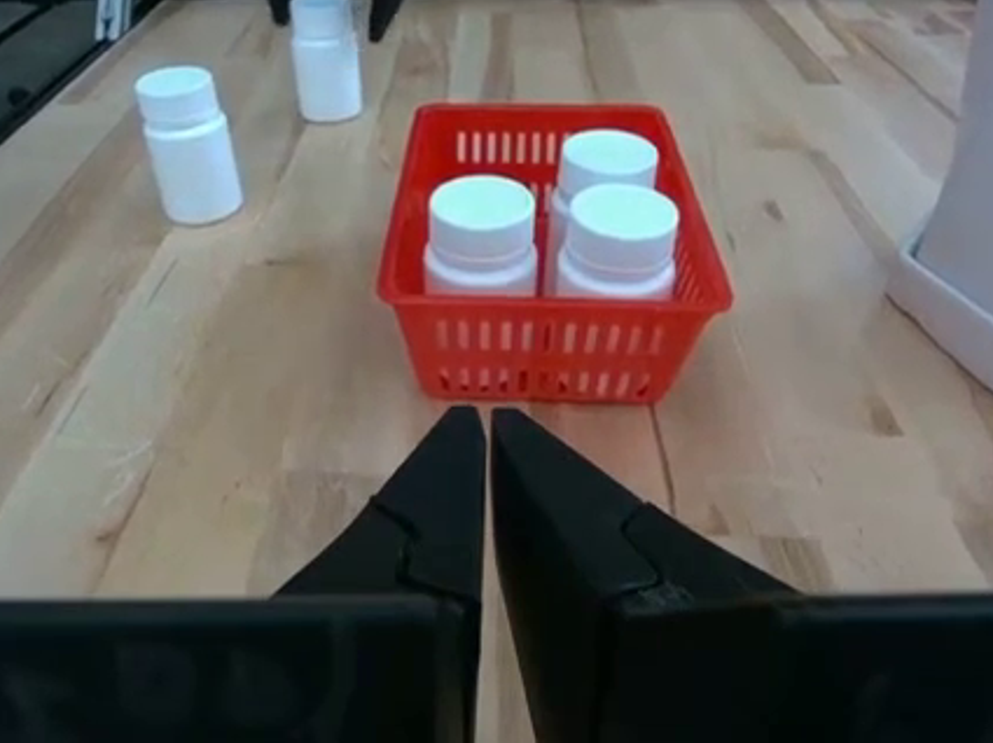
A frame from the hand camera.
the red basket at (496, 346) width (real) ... 4 inches
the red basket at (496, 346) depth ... 10 inches
